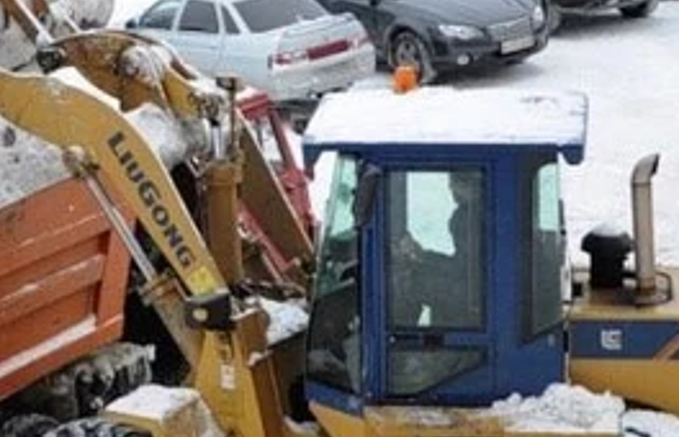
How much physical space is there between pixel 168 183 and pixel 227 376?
3.03 feet

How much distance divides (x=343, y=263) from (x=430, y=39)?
1345cm

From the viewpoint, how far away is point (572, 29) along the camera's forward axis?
2619 centimetres

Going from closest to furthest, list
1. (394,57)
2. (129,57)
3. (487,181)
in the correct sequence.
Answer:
(487,181)
(129,57)
(394,57)

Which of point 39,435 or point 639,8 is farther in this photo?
point 639,8

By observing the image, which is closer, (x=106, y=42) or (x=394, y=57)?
(x=106, y=42)

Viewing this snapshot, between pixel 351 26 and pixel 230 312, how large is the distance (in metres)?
12.2

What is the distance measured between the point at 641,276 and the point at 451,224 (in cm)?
103

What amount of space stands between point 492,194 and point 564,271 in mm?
579

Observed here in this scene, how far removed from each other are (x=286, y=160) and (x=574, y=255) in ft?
12.1

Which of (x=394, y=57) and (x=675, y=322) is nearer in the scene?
(x=675, y=322)

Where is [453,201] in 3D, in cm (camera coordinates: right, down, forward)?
(48, -7, 961)

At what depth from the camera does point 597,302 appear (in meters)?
10.1

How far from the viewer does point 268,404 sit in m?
10.5

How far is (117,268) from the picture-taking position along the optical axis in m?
12.5

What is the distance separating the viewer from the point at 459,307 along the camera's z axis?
9703 mm

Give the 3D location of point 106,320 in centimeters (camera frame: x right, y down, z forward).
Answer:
(-128, 56, 1246)

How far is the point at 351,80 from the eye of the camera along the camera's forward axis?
2232cm

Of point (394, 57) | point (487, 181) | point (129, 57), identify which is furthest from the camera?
point (394, 57)

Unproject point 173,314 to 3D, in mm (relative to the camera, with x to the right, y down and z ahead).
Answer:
(-779, 453, 10684)

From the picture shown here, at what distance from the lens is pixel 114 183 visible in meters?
10.5

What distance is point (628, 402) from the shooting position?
992cm

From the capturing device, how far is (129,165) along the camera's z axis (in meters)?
10.4
